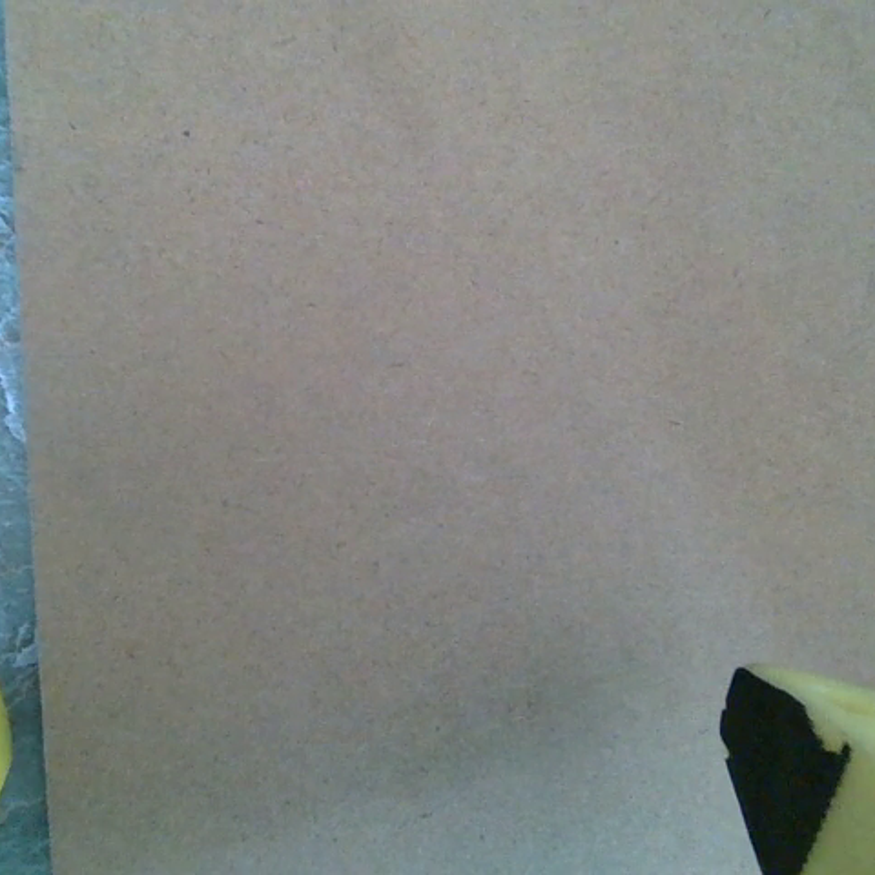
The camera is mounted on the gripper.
[request] How big is the gap between the gripper tips and the brown board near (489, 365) in centimeters?
[reply] 5.1 cm.
